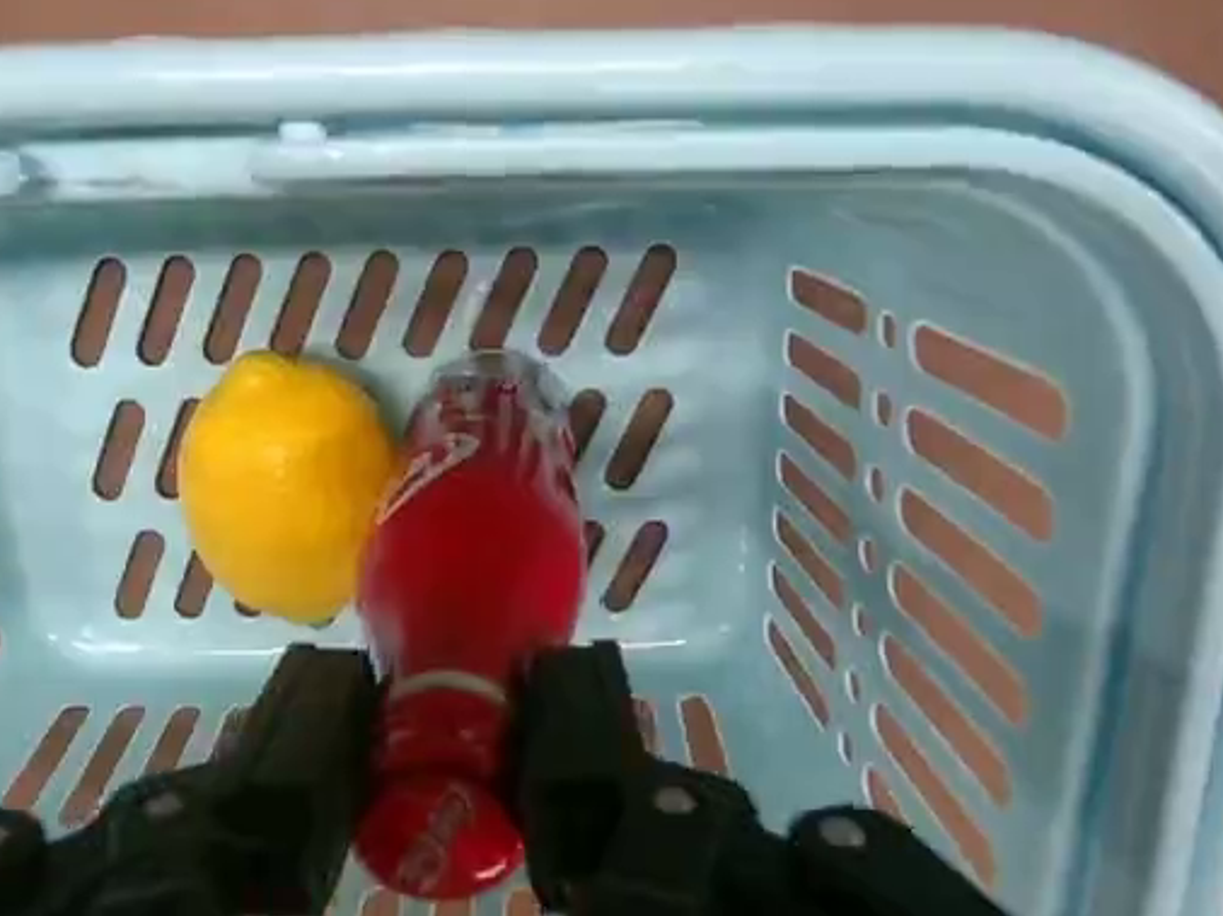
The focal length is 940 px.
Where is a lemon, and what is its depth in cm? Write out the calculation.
Position in the image: (288, 487)
Edge pixels: (237, 604), (321, 367)
Size in the image = √((321 - 237)² + (604 - 367)²) = 251 px
Physical size ≈ 7.6 cm
Depth = focal length × physical size / size in the image = 940 × 7.6 / 251 = 28.5 cm
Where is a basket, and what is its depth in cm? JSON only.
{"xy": [697, 68], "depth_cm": 11.0}
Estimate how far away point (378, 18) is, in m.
0.276
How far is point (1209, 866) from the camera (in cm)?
14.2
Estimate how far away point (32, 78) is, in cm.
11.2
